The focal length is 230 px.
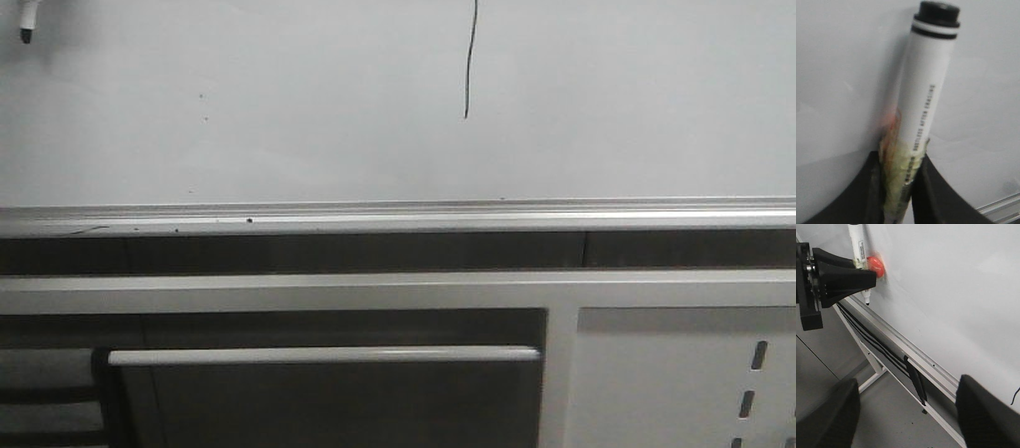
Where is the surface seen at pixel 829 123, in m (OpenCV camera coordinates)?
(-0.034, 0.005, 0.098)

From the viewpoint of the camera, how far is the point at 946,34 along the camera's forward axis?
71 millimetres

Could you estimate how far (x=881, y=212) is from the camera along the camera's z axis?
0.10m

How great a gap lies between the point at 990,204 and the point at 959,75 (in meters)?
0.17

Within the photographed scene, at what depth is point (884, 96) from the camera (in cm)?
10.0

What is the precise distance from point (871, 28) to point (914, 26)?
18mm

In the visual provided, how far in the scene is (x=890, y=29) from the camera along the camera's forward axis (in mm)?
83

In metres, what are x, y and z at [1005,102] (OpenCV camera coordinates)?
(0.058, -0.006, 0.140)

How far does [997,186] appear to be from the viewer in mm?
214

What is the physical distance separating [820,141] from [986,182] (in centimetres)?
14.9

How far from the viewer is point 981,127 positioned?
0.15m

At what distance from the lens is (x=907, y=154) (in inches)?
3.54

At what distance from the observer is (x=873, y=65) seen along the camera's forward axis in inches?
3.51

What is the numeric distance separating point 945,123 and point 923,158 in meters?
0.03

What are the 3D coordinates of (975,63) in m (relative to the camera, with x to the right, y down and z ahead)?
(0.032, -0.023, 0.110)

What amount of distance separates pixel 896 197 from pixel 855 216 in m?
0.04

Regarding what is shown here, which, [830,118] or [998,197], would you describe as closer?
[830,118]

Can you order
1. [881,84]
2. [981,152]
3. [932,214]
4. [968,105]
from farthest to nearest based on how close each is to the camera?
[981,152] → [968,105] → [881,84] → [932,214]

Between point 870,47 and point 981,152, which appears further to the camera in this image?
point 981,152

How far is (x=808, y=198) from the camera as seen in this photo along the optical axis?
123 millimetres

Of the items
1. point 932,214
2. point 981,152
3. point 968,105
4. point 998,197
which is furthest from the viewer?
point 998,197

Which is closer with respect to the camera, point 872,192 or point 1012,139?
point 872,192
